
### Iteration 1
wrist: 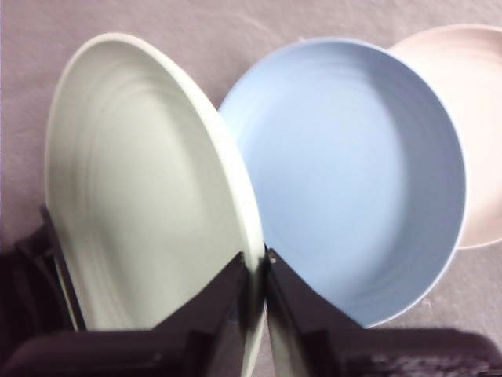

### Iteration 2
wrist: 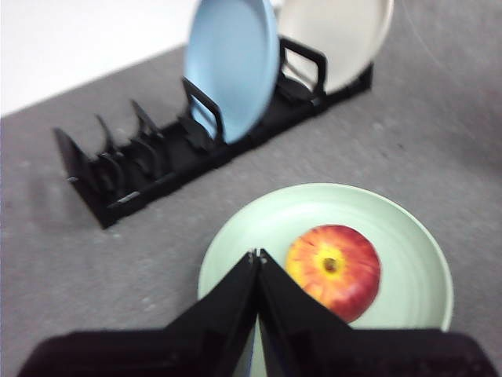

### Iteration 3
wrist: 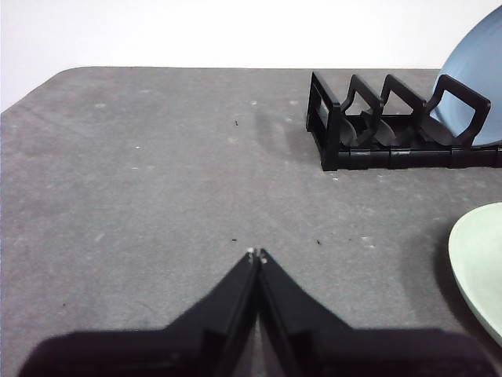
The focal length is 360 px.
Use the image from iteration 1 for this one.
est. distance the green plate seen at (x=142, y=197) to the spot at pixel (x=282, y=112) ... 5.7 inches
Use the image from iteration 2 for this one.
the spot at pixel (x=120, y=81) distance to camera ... 26.7 inches
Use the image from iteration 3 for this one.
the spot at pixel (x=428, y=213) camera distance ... 13.4 inches
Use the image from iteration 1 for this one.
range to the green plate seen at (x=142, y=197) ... 7.1 inches
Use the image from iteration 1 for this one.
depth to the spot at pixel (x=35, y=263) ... 9.9 inches
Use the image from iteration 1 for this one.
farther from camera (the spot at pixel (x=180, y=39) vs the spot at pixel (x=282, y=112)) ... The spot at pixel (x=180, y=39)
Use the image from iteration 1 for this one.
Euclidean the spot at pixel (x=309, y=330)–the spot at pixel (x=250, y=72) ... 9.2 inches
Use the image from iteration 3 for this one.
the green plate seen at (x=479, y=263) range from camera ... 10.8 inches
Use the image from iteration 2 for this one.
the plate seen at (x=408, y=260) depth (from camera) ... 11.9 inches
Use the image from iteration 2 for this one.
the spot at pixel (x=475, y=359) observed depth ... 2.0 inches
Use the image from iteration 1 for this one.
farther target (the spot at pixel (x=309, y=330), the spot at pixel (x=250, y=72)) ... The spot at pixel (x=250, y=72)
